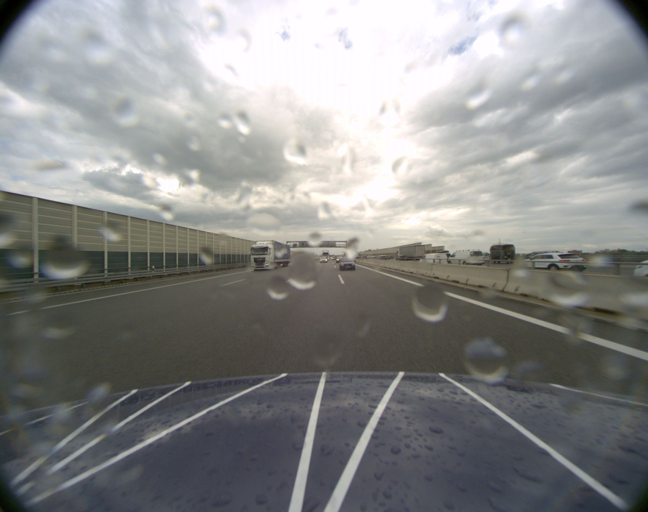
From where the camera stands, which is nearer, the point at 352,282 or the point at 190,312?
the point at 190,312

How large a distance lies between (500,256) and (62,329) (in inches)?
1603

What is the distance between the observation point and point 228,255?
1485 inches

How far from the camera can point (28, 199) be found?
12.9 m

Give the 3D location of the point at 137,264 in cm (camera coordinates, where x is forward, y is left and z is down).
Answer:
(2009, 1654, 53)

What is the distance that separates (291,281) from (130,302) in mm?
8527

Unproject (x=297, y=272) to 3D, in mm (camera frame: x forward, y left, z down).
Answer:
(24136, 2960, 1480)

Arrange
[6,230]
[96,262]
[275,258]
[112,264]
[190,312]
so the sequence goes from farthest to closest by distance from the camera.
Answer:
[275,258]
[112,264]
[96,262]
[6,230]
[190,312]

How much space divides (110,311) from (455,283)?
14.0 m

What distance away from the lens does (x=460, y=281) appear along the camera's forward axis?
10661mm

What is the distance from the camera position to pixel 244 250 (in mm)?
45032

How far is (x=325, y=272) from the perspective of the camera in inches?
878

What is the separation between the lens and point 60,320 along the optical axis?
7003 mm

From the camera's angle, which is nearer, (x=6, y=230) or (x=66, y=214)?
(x=6, y=230)

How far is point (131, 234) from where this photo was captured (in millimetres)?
19521

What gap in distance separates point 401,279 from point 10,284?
67.4 ft

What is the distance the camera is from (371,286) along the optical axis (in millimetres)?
11939

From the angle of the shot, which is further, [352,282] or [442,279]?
[352,282]

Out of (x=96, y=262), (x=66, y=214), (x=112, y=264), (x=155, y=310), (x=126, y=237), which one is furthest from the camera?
(x=126, y=237)

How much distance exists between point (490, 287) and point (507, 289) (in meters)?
0.80

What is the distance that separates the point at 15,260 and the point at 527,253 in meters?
56.2

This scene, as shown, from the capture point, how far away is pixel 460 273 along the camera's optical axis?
1080 centimetres

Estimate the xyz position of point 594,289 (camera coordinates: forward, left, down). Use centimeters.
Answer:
(525, -623, 71)
